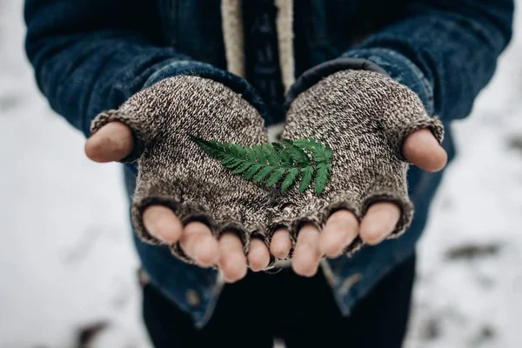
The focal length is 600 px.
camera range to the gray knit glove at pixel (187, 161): 40cm
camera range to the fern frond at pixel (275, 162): 41cm
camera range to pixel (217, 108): 43cm
